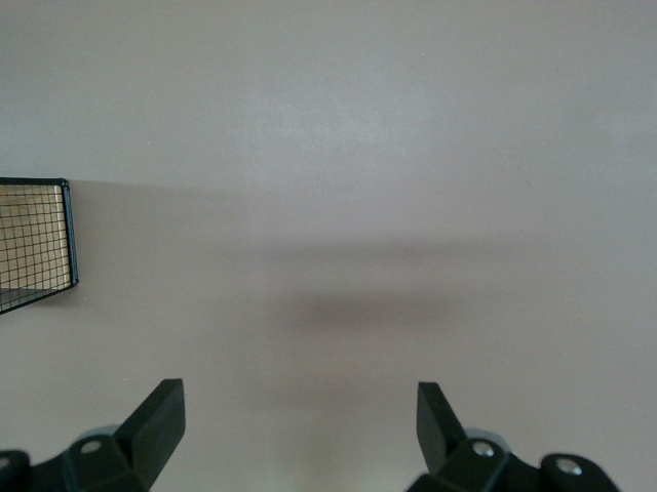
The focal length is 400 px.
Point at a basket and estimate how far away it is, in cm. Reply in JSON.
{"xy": [36, 246], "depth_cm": 53.7}
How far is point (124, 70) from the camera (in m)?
0.538
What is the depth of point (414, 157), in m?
0.540
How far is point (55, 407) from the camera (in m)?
0.626
